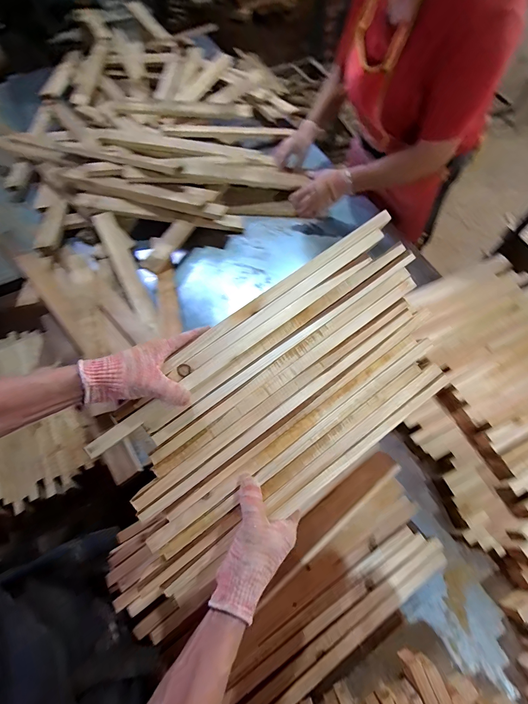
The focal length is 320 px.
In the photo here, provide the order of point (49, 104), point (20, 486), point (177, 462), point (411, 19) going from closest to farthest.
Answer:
point (177, 462) < point (411, 19) < point (20, 486) < point (49, 104)

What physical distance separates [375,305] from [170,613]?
1.962 feet

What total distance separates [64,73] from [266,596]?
6.246 feet

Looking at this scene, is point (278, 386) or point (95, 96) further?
point (95, 96)

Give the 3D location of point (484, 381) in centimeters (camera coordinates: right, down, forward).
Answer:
(47.9, 6.2, 67.9)

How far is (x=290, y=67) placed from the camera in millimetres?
1797

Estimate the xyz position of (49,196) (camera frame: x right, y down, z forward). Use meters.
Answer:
(-0.695, -0.508, 1.034)

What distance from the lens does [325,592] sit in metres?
0.573

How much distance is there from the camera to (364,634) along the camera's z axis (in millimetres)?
543

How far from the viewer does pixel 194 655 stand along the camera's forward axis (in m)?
0.362

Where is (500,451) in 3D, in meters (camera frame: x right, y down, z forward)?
(0.468, 0.195, 0.624)

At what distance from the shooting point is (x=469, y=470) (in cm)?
64.5

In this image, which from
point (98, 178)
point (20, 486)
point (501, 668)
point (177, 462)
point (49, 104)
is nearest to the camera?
point (177, 462)

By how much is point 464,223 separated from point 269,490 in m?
2.110

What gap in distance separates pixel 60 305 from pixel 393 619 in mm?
1016

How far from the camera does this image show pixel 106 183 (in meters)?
0.945

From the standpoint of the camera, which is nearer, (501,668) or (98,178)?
(501,668)

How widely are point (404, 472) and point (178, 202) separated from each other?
91.2 centimetres

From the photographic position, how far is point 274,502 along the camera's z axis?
0.447m

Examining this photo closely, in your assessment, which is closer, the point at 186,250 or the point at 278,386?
the point at 278,386

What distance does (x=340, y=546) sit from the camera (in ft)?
1.964

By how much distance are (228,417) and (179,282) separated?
560 millimetres

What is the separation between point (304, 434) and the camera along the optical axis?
0.465 m
